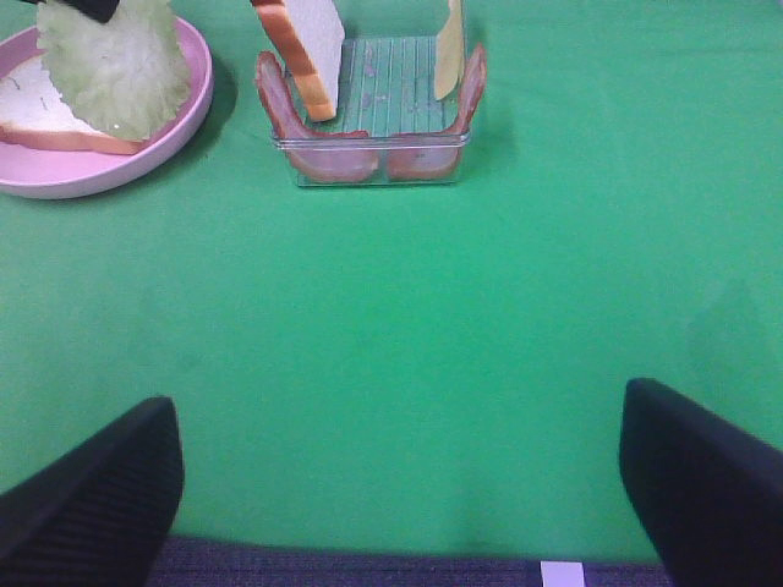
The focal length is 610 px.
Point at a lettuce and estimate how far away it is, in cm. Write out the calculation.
Pixel: (120, 73)
Endpoints: (48, 70), (189, 70)
Apparent size = 189 - 48 = 141 px
Physical size ≈ 10.3 cm
Depth = focal length * physical size / apparent size = 610 * 10.3 / 141 = 44.6 cm
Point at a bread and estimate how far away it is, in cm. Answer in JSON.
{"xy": [306, 31], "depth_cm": 43.2}
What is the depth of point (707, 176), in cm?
42.1
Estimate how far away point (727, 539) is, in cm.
8.8
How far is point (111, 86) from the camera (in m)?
0.43
